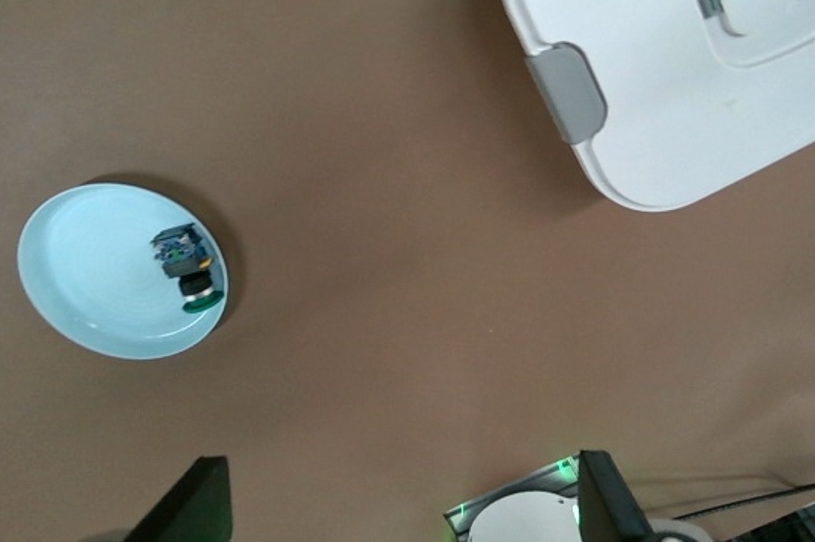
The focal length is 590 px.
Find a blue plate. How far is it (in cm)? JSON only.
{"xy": [93, 279], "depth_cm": 56.4}
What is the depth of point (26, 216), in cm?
53.6
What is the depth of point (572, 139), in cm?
38.9
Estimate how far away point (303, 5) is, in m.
0.484
